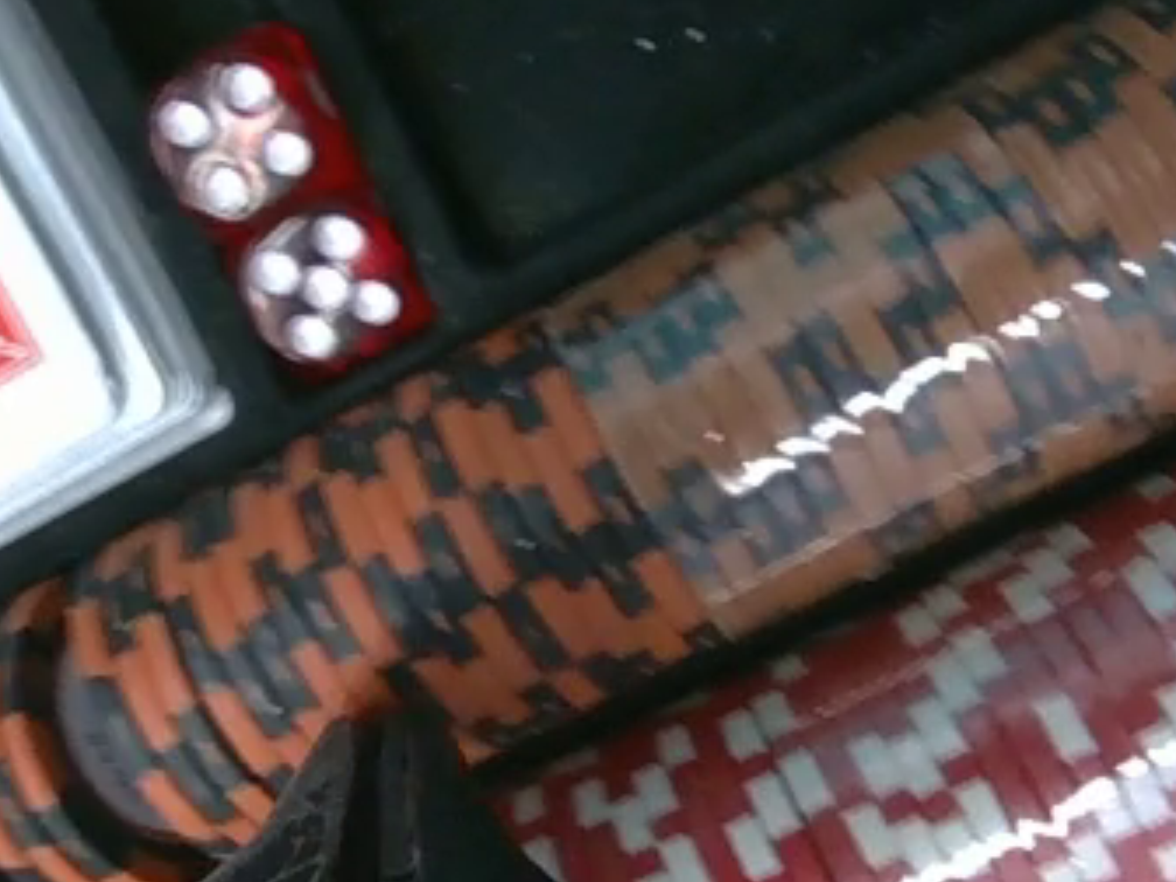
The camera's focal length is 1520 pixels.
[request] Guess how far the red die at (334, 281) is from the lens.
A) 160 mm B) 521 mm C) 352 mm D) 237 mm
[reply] A
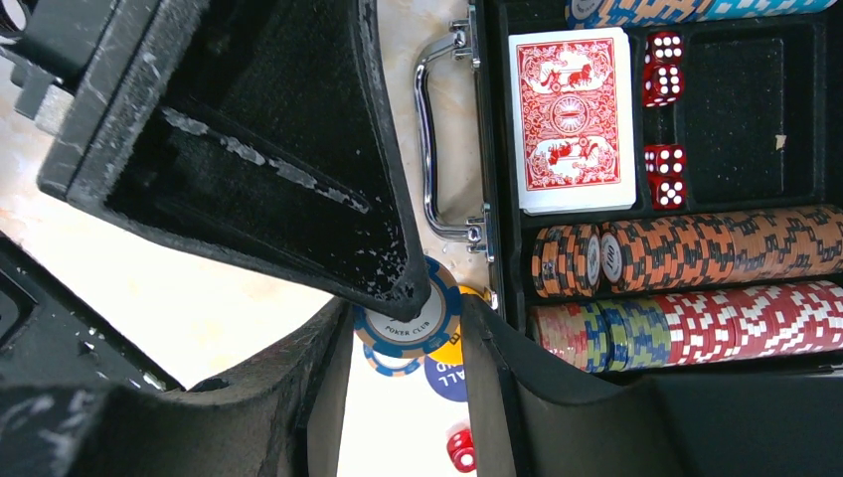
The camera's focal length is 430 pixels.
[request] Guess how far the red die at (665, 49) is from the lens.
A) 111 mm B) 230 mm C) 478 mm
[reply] B
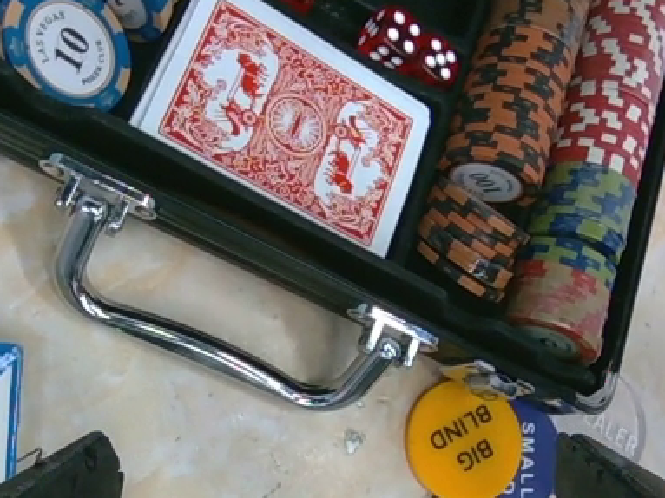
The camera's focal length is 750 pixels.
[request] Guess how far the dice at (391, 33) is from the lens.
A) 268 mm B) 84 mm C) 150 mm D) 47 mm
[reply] A
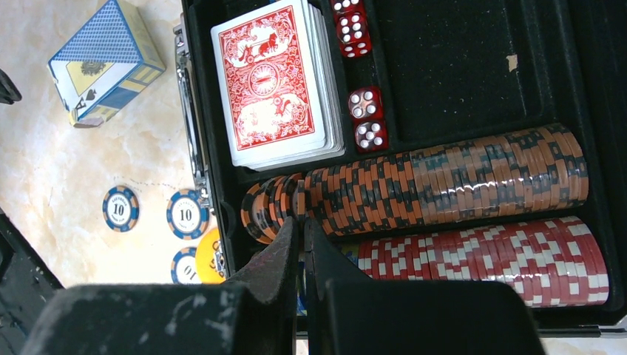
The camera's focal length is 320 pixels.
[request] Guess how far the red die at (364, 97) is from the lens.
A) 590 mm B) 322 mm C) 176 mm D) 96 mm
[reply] C
